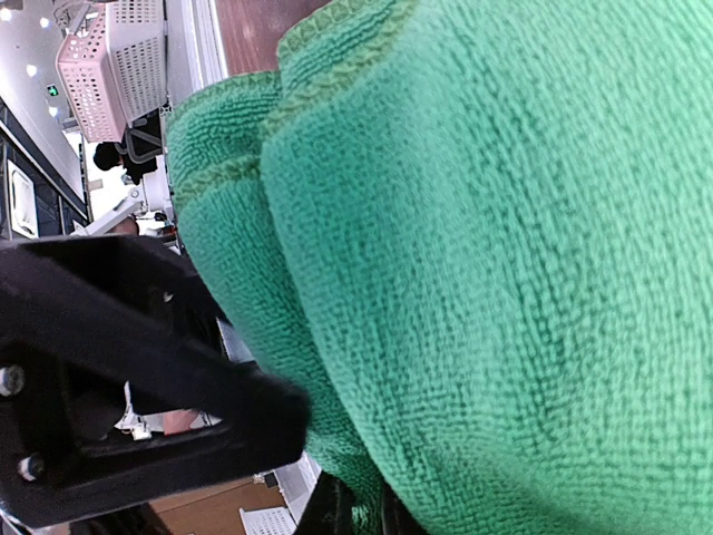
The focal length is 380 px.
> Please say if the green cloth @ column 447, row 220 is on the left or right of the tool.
Right, that's it.
